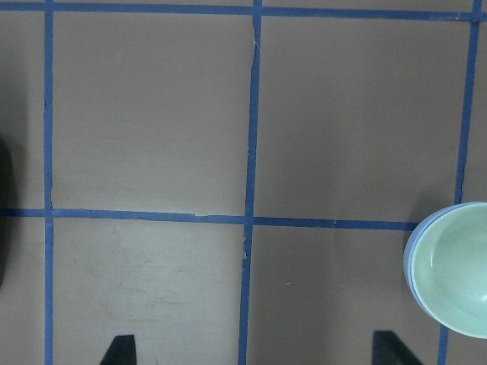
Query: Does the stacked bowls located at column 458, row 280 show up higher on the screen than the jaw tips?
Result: yes
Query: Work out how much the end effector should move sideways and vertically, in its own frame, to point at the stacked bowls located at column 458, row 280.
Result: 10.2 inches to the right and 2.6 inches down
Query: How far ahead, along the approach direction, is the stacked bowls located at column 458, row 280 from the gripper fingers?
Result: around 11.2 inches
